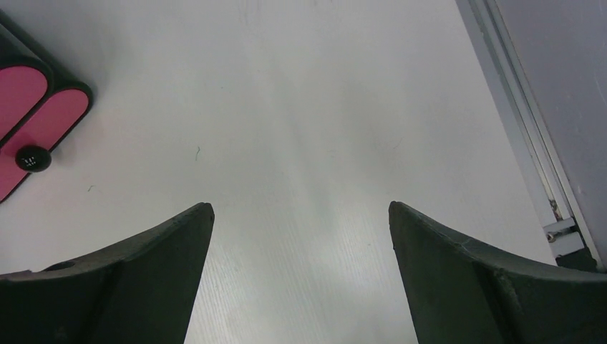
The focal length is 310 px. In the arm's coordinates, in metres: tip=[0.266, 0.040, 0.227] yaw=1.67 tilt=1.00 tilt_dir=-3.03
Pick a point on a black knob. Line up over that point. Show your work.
Black knob: at (32, 159)
Where the gripper would land: (305, 207)
Gap right in the image ~ -0.293 m
Gap up in the image ~ 0.052 m
Image right, in the arm's axes = (cos(yaw), sin(yaw)) = (cos(1.67), sin(1.67)) = (-0.099, 0.995)
Image up, in the arm's axes = (-sin(yaw), cos(yaw)) = (-0.995, -0.099)
Move = gap right * image right + gap up * image up = -0.293 * (-0.099, 0.995) + 0.052 * (-0.995, -0.099) = (-0.023, -0.297) m
Goal = tip + move = (0.266, 0.040) + (-0.023, -0.297) = (0.243, -0.257) m
Length of the move = sqrt((-0.023)**2 + (-0.297)**2) = 0.298 m
Lined up already (within 0.02 m)? 0.298 >= 0.02, so no
